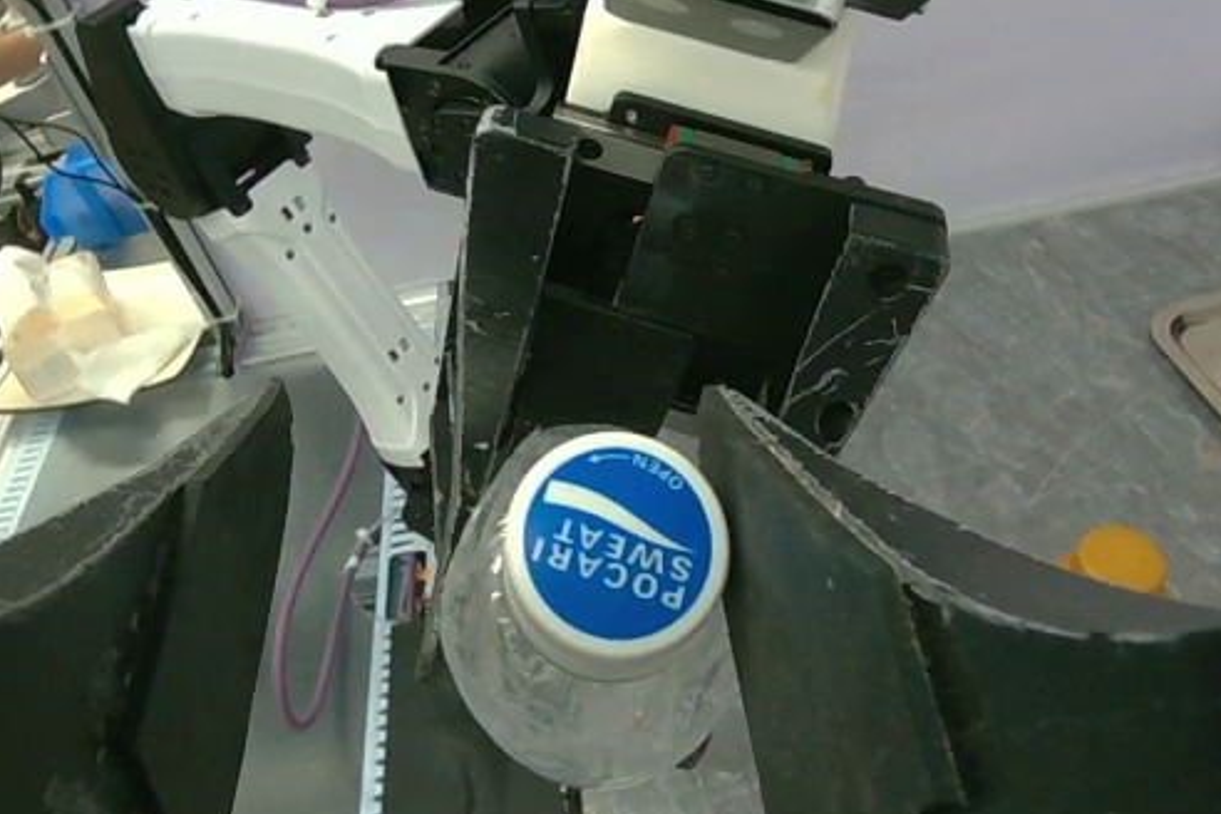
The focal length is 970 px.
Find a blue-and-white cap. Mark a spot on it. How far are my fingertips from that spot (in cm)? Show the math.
Where the fingertips would meet: pixel (496, 413), depth ≈ 14.9 cm
Blue-and-white cap: pixel (616, 537), depth ≈ 12.7 cm
Forward = object depth - fingertip depth = 12.7 - 14.9 = -2.2 cm
Right of the fingertips ≈ 1.6 cm
Down from the fingertips ≈ 1.3 cm
Distance = sqrt(forward^2 + right^2 + down^2) = sqrt((-2.2)^2 + 1.6^2 + 1.3^2) = 3.0 cm
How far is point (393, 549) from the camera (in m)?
0.728
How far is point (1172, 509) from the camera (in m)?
0.611
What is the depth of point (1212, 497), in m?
0.610
